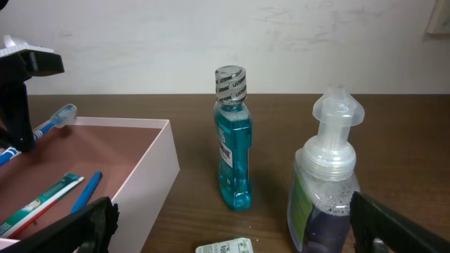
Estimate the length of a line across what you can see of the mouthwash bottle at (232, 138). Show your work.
Physical size ≈ 3.7 cm
Edge pixels: (218, 139), (251, 137)
Size in pixels = √((251 - 218)² + (139 - 137)²) = 33 px
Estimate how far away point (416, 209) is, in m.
0.280
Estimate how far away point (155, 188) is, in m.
0.285
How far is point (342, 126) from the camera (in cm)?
16.5
